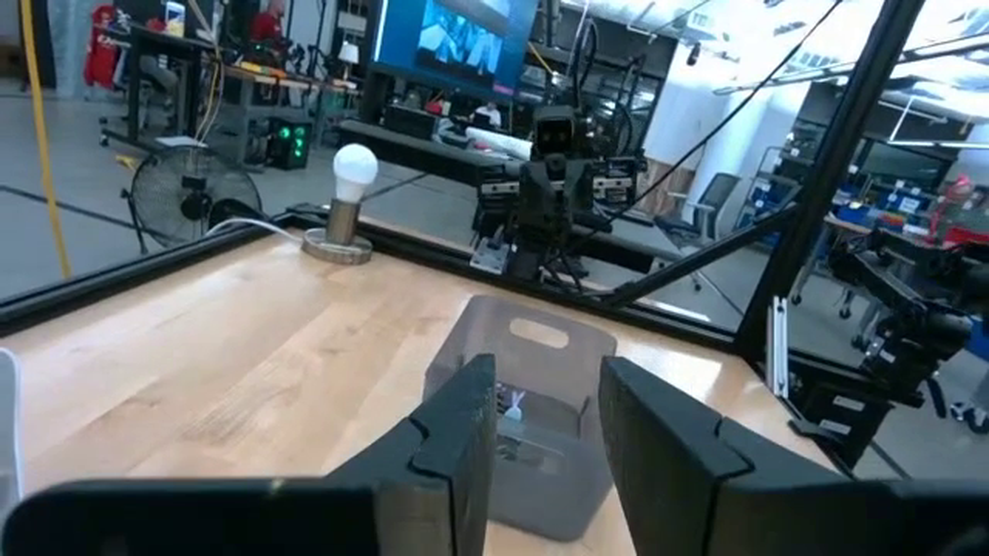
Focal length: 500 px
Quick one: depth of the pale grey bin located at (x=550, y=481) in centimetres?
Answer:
30.2 centimeters.
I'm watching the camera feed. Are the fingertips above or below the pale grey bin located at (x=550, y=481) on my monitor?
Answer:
Above.
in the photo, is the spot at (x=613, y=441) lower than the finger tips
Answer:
Yes.
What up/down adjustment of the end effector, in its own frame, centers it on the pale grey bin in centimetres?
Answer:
Down: 16.1 centimeters.
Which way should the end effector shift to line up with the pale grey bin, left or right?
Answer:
Right.
